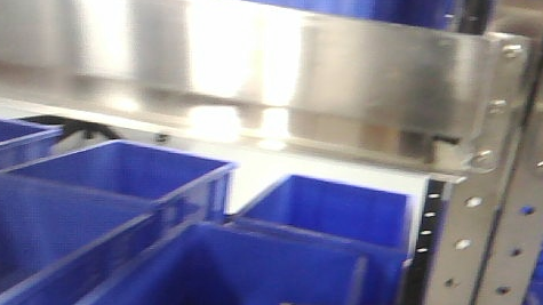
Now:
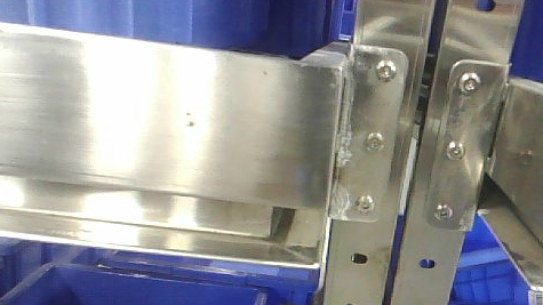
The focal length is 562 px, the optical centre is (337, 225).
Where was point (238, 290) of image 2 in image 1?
[340, 255]
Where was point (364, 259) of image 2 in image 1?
[476, 203]
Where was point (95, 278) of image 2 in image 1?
[223, 235]
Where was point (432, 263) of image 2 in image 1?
[530, 210]
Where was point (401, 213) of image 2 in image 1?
[510, 167]
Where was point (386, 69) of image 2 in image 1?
[510, 51]
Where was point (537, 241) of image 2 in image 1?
out of view
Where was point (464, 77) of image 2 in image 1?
out of view
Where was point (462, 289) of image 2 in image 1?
out of view
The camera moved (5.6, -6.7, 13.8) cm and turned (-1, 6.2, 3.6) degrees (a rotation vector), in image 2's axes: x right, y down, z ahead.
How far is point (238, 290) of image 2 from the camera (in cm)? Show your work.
Match in image 1: (340, 255)
Lens distortion: small
Without the rotation = (340, 255) rotated by (1, -6.2, -3.6) degrees = (281, 247)
Parallax in x = 281 − 238 = 43 px
Pixels from centre = 281 − 337 = -56 px
Depth = (focal length × move right − pixels from centre × move ahead) / parallax = (562 × 5.6 − (-56) × 13.8) / 43 = (3147.2 − (-772.8)) / 43 = 3920 / 43 = 91.2 cm
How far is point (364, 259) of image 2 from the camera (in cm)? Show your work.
Match in image 1: (476, 203)
Lens distortion: small
Without the rotation = (476, 203) rotated by (1, -6.2, -3.6) degrees = (411, 187)
Parallax in y = 187 − 259 = -72 px
Pixels from centre = 187 − 225 = -38 px
Depth = (focal length × move down − pixels from centre × move ahead) / parallax = (562 × (-6.7) − (-38) × 13.8) / (-72) = (-3765.4 − (-524.4)) / (-72) = -3241 / (-72) = 45.0 cm
